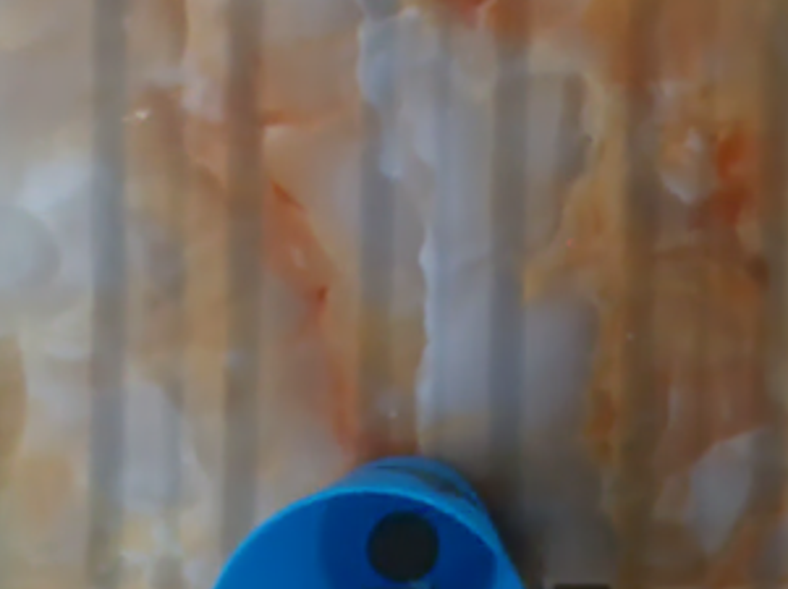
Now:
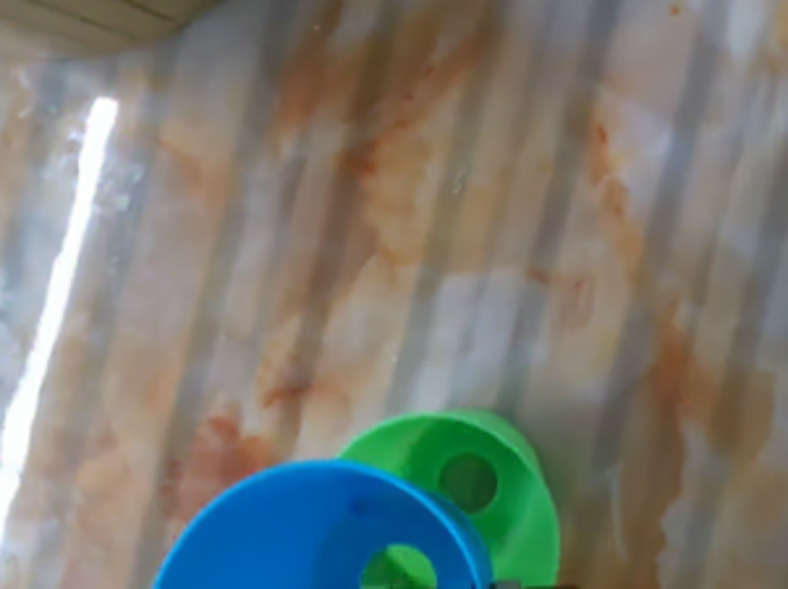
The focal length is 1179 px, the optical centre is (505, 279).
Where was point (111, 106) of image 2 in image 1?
out of view
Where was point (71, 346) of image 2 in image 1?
out of view
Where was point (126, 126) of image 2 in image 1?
out of view
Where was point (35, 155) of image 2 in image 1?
out of view
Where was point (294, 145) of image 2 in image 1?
out of view
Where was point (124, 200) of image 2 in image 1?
out of view
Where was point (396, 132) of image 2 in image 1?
out of view
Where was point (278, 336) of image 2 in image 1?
out of view
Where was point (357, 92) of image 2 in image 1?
out of view
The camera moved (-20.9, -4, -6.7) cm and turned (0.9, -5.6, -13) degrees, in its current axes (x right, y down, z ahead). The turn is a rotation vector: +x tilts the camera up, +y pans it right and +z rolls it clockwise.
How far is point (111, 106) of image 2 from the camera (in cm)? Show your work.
In image 1: out of view, so can't triangulate
Estimated depth ≈ 45.3 cm
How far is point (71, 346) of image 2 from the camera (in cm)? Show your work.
In image 1: out of view, so can't triangulate
Estimated depth ≈ 45.5 cm
